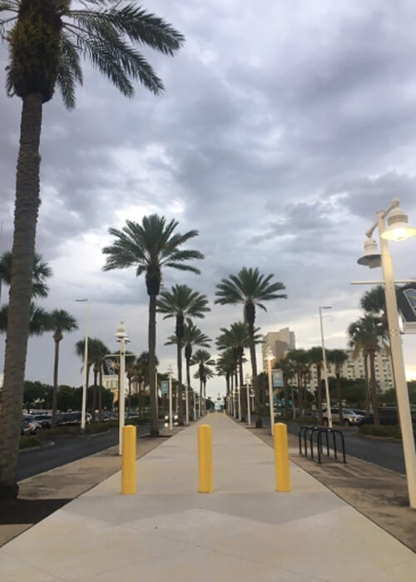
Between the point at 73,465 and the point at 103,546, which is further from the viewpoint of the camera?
the point at 73,465

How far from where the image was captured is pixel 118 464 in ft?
43.1

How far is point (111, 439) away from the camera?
27.2 meters

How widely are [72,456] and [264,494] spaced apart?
11366 millimetres

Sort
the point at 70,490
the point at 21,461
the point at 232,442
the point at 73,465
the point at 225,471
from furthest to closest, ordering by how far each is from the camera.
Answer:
the point at 232,442 → the point at 21,461 → the point at 73,465 → the point at 225,471 → the point at 70,490

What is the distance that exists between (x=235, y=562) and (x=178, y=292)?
3468 cm

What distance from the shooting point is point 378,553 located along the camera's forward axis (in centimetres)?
492

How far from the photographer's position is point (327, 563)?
4641 mm

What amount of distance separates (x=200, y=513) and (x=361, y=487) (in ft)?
11.9

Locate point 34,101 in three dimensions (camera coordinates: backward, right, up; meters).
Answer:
(-9.75, -3.64, 3.96)

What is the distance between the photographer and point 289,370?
2527 inches

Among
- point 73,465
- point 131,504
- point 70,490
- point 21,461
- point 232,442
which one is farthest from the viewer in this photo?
point 232,442

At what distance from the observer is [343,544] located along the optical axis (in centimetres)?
524

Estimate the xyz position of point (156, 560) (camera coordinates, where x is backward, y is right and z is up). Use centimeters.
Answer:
(-475, -52, -276)

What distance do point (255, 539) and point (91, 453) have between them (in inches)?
557

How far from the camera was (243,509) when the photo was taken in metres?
6.90

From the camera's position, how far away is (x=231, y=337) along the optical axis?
55.8 m

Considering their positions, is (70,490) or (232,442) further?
(232,442)

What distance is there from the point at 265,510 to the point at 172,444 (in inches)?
538

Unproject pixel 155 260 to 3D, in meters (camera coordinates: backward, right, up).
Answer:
(-26.66, -3.03, 1.77)

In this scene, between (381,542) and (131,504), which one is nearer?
(381,542)

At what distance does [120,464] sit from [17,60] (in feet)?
33.9

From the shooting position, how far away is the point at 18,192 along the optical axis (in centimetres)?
938
